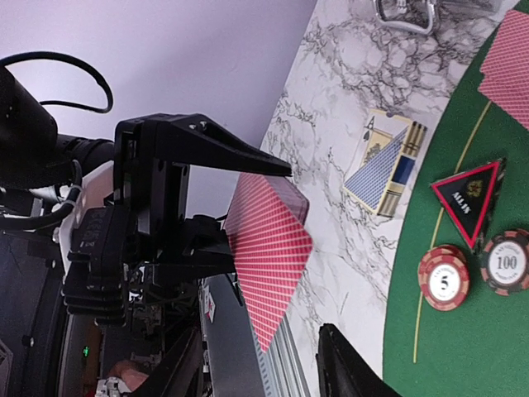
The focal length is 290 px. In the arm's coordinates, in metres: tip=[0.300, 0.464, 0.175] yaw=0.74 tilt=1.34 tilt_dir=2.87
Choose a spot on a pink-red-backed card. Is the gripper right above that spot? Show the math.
Pink-red-backed card: at (270, 243)
Spot straight below the gripper: (470, 313)
Gap right in the picture ≈ -0.014 m
Gap up in the picture ≈ 0.044 m
Picture right, in the arm's axes = (cos(yaw), sin(yaw)) = (cos(0.74), sin(0.74)) = (0.738, 0.674)
Picture up, in the arm's axes = (-sin(yaw), cos(yaw)) = (-0.674, 0.738)
Move = gap right × picture right + gap up × picture up = -0.014 × (0.738, 0.674) + 0.044 × (-0.674, 0.738) = (-0.040, 0.023) m
New position = tip + move = (0.300, 0.464) + (-0.040, 0.023) = (0.260, 0.487) m
Distance to move = √((-0.040)² + 0.023²) = 0.046 m
Lined up (within 0.02 m)? 0.046 ≥ 0.02, so no
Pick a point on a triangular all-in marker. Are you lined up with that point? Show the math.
Triangular all-in marker: at (467, 194)
Spot straight below the gripper: (470, 313)
Gap right in the picture ≈ 0.028 m
Gap up in the picture ≈ 0.078 m
Picture right, in the arm's axes = (cos(yaw), sin(yaw)) = (cos(0.74), sin(0.74)) = (0.738, 0.674)
Picture up, in the arm's axes = (-sin(yaw), cos(yaw)) = (-0.674, 0.738)
Move = gap right × picture right + gap up × picture up = 0.028 × (0.738, 0.674) + 0.078 × (-0.674, 0.738) = (-0.032, 0.076) m
New position = tip + move = (0.300, 0.464) + (-0.032, 0.076) = (0.268, 0.540) m
Distance to move = √((-0.032)² + 0.076²) = 0.082 m
Lined up (within 0.02 m)? 0.082 ≥ 0.02, so no
